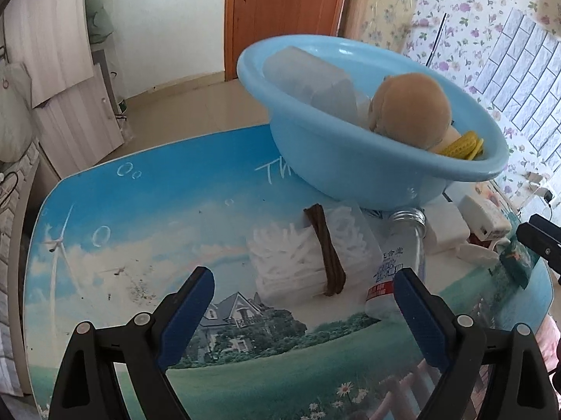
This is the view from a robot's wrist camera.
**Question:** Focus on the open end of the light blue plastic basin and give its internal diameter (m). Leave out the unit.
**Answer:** 0.241

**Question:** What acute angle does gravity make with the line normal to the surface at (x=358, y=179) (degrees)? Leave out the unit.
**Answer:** 72

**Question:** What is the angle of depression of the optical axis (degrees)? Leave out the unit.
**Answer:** 53

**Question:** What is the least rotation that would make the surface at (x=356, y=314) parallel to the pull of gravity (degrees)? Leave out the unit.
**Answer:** 90

